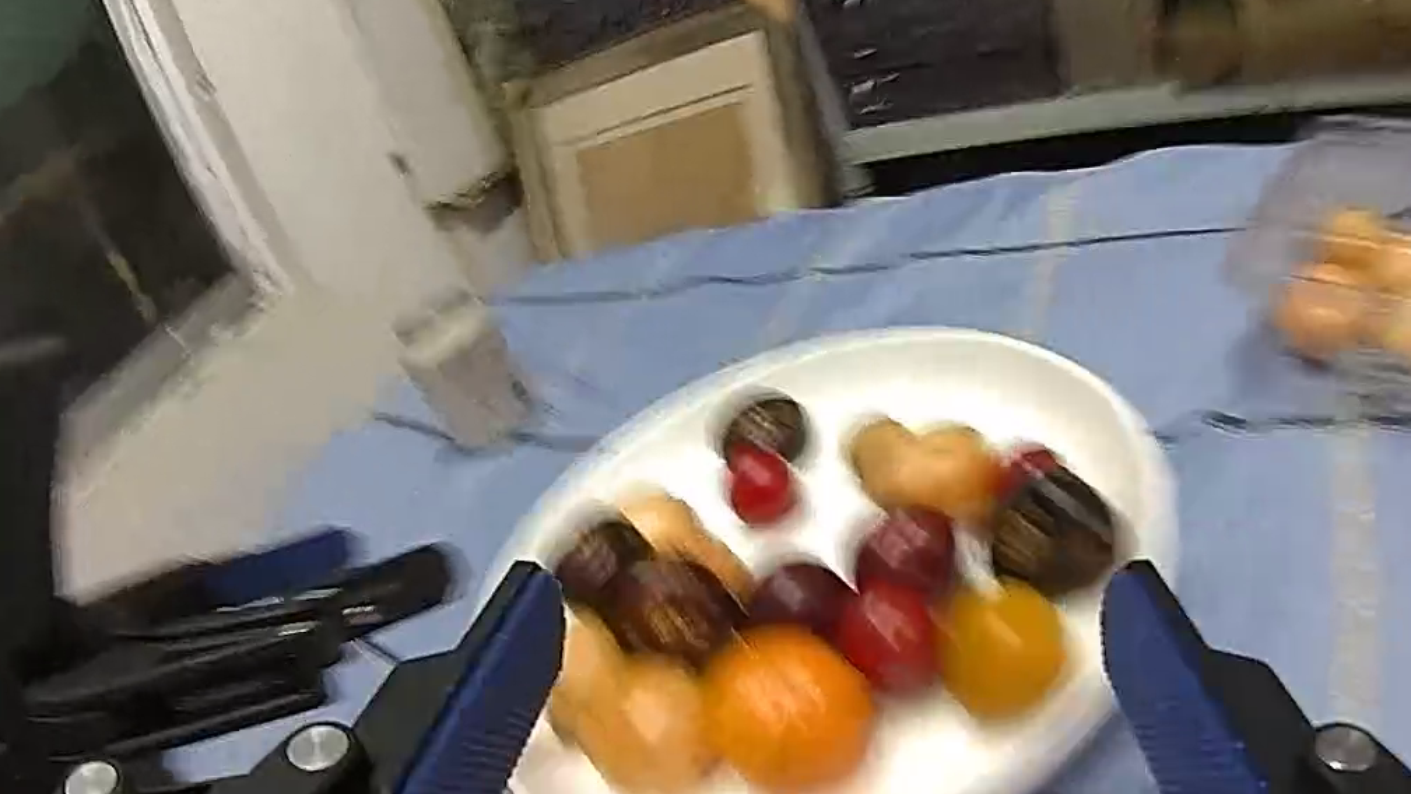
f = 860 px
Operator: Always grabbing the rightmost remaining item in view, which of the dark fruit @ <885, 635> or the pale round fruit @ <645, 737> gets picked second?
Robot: The pale round fruit
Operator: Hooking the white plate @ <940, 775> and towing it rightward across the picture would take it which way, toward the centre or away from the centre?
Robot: Away from the centre
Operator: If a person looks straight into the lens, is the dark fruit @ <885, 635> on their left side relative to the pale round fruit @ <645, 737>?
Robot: Yes
